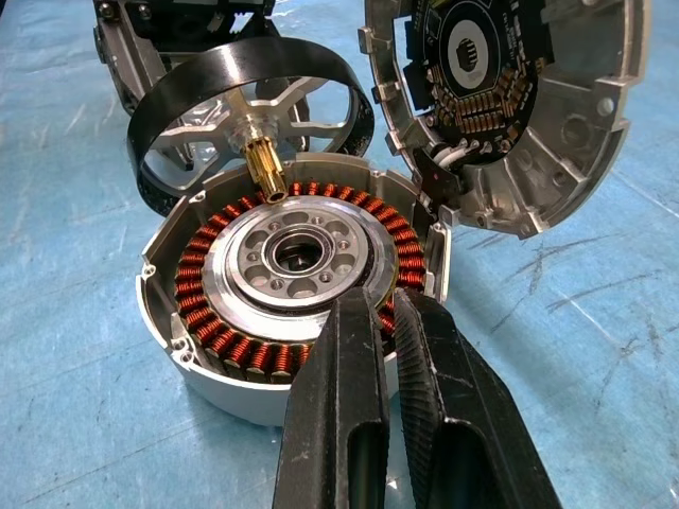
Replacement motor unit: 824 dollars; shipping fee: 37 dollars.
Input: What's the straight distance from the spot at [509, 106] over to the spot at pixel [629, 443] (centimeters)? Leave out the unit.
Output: 9.9
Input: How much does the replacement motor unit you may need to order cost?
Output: 824 dollars
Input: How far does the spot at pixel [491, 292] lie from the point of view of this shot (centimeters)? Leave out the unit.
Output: 15.4
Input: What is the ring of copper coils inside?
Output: The round silver metal housing
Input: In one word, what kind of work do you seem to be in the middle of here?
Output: Disassembly
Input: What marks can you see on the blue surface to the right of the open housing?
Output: It has dark scuffs and scratch-like streaks.
